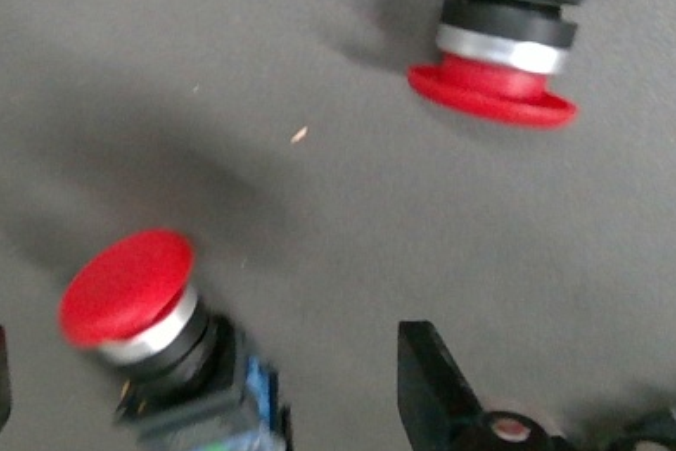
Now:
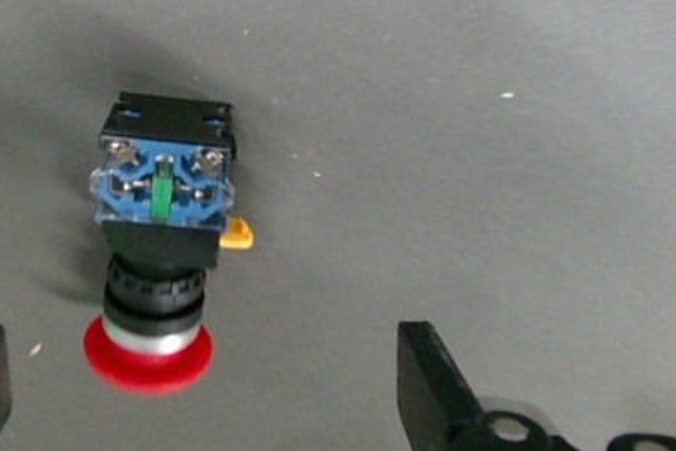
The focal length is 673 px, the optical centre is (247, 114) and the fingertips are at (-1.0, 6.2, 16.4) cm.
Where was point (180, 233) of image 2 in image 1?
out of view
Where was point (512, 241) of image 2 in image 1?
out of view
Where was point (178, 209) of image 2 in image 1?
out of view
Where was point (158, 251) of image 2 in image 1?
out of view
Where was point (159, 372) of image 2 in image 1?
[517, 99]
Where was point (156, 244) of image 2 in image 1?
out of view
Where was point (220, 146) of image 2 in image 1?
out of view
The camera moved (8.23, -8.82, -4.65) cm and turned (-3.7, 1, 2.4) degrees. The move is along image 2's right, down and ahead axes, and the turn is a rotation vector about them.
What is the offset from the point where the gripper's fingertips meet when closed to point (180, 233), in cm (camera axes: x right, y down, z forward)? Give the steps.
Match in image 1: out of view, so can't triangulate
Depth by eye ≈ 17.6 cm
Right of the camera = (x - centre x) * depth / focal length = (180 - 247) * 17.6 / 673 = -1.8 cm
Down from the camera = (y - centre y) * depth / focal length = (233 - 114) * 17.6 / 673 = 3.1 cm
From the fingertips = (right, down, depth) - fingertips = (-1.8, 3.1, 17.6) - (-1.0, 6.2, 16.4) = (-0.8, -3.1, 1.2) cm
Is that point where the fingertips would close? no
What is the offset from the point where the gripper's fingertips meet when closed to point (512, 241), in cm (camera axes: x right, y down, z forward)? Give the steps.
Match in image 1: out of view, so can't triangulate
Depth by eye ≈ 21.5 cm
Right of the camera = (x - centre x) * depth / focal length = (512 - 247) * 21.5 / 673 = 8.5 cm
Down from the camera = (y - centre y) * depth / focal length = (241 - 114) * 21.5 / 673 = 4.1 cm
From the fingertips = (right, down, depth) - fingertips = (8.5, 4.1, 21.5) - (-1.0, 6.2, 16.4) = (9.5, -2.1, 5.1) cm
Is that point where the fingertips would close? no
